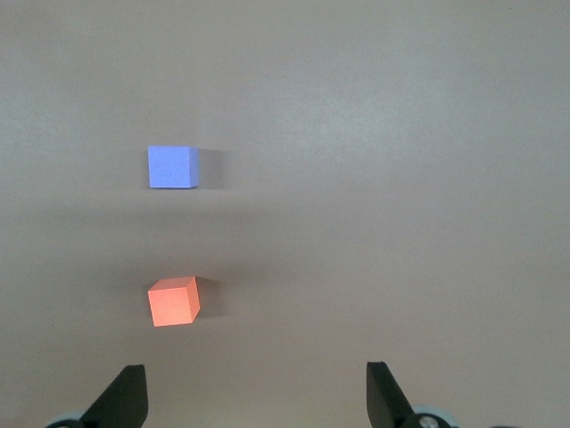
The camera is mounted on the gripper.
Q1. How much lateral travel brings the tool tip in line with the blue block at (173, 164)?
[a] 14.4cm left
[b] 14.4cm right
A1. [a] 14.4cm left

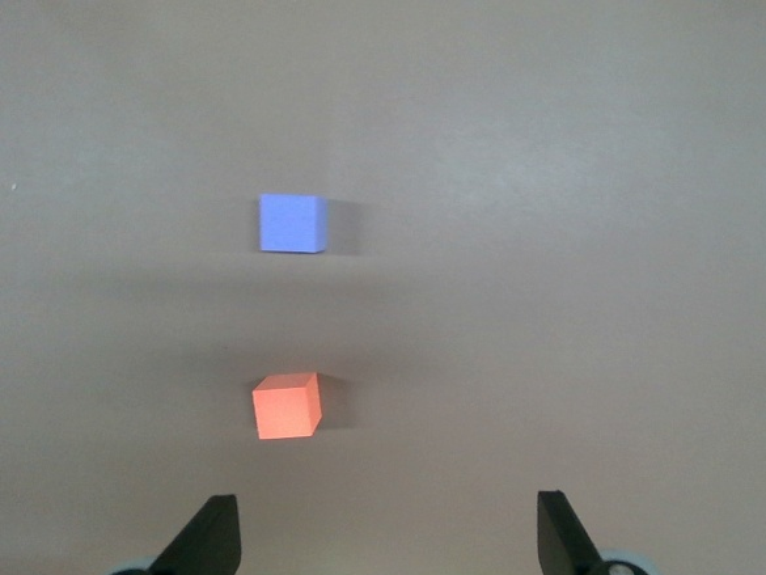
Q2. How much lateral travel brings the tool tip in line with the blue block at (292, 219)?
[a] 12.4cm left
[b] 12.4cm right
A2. [a] 12.4cm left

